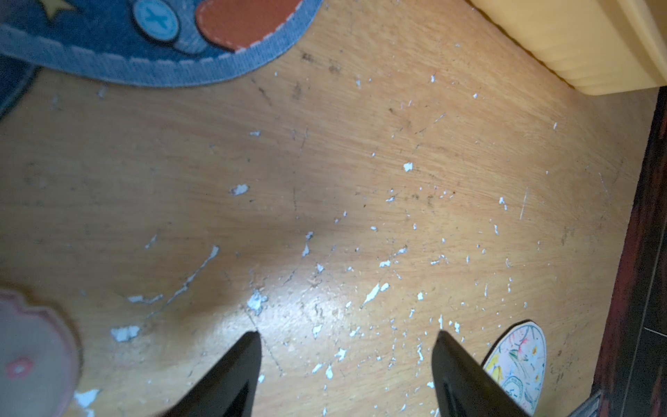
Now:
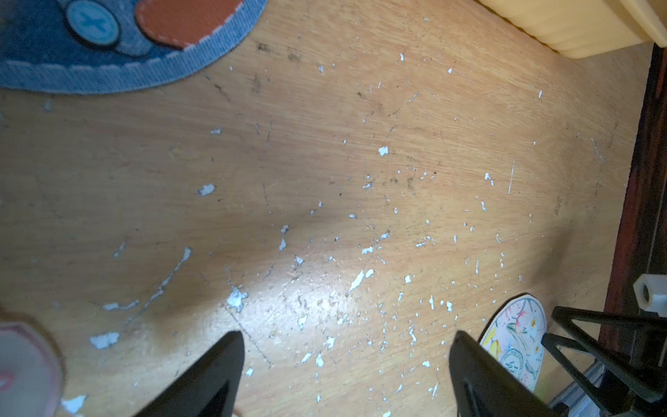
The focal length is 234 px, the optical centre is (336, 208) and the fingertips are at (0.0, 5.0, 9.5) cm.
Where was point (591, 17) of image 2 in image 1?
[608, 59]
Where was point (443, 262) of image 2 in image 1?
[454, 281]
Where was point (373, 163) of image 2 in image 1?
[398, 178]
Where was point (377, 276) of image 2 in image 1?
[391, 290]
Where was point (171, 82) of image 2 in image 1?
[219, 82]
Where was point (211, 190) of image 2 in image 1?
[244, 190]
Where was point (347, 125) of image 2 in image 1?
[376, 139]
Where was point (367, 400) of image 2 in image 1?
out of view
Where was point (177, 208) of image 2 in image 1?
[210, 205]
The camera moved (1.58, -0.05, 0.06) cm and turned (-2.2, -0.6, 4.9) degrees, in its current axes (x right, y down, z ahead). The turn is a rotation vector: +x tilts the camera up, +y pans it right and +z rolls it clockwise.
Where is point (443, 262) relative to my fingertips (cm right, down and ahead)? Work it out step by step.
Match in image 1: (454, 281)
Lens distortion: small
Corrected for the turn = (454, 281) rotated by (2.2, 0.6, -4.9) degrees = (461, 261)
Shift in x = 461 - 443 = 18 px
Pixels from centre = 461 - 336 = 125 px
Depth = (focal length * move right - pixels from centre * move ahead) / shift = (234 * 1.58 - 125 * 0.06) / 18 = (369.72 - 7.5) / 18 = 362.22 / 18 = 20.1 cm
Right of the camera ~ 9.2 cm
Down from the camera ~ 4.3 cm
From the fingertips = (right, down, depth) - fingertips = (9.2, 4.3, 20.1) - (0.0, 5.0, 9.5) = (9.2, -0.7, 10.6) cm
Is that point where the fingertips would close? no
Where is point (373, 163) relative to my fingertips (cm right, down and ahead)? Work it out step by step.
Match in image 1: (398, 178)
Lens distortion: small
Corrected for the turn = (398, 178) rotated by (2.2, 0.6, -4.9) degrees = (398, 163)
Shift in x = 398 - 373 = 25 px
Pixels from centre = 398 - 336 = 62 px
Depth = (focal length * move right - pixels from centre * move ahead) / shift = (234 * 1.58 - 62 * 0.06) / 25 = (369.72 - 3.72) / 25 = 366 / 25 = 14.6 cm
Right of the camera ~ 2.3 cm
Down from the camera ~ -2.6 cm
From the fingertips = (right, down, depth) - fingertips = (2.3, -2.6, 14.6) - (0.0, 5.0, 9.5) = (2.3, -7.6, 5.1) cm
Is that point where the fingertips would close? no
